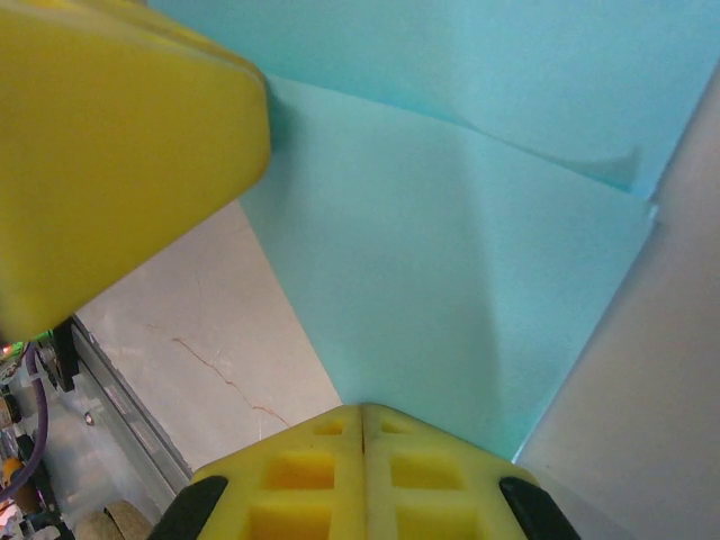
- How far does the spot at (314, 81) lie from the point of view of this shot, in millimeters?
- Its depth is about 78 millimeters.
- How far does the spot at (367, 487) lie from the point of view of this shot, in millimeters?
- Its depth is about 61 millimeters.
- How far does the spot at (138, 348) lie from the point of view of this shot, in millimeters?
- Its depth is about 190 millimeters.
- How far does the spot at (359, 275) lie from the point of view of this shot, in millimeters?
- Its depth is about 84 millimeters.
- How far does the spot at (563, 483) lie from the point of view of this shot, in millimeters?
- Its depth is about 66 millimeters.
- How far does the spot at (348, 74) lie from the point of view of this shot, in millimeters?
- Its depth is about 73 millimeters.
